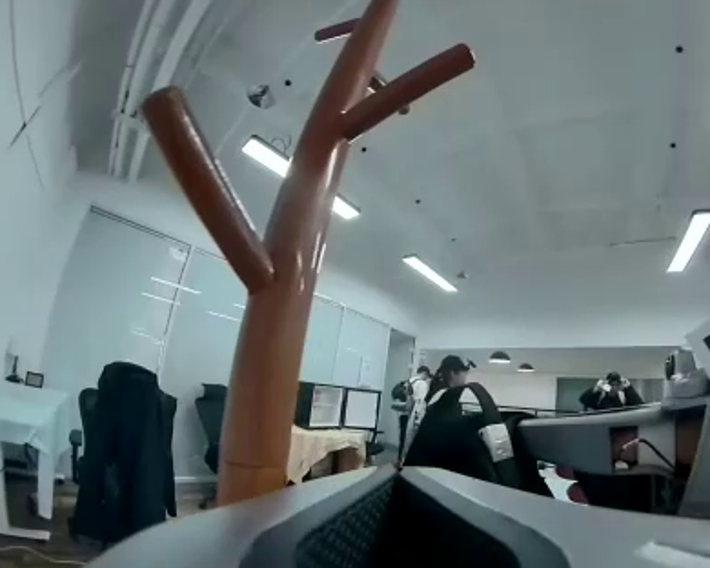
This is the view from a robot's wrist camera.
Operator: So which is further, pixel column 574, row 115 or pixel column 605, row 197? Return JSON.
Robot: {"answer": "pixel column 605, row 197"}
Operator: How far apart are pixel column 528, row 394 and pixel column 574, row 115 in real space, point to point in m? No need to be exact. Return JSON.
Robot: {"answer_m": 4.5}
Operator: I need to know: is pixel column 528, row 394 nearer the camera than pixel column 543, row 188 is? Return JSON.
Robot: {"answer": false}
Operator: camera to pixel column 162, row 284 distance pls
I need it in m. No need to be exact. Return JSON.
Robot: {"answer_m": 2.5}
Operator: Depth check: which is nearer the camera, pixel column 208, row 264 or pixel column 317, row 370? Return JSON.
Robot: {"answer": "pixel column 208, row 264"}
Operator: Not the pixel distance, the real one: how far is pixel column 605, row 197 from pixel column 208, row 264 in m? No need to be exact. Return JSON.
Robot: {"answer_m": 4.6}
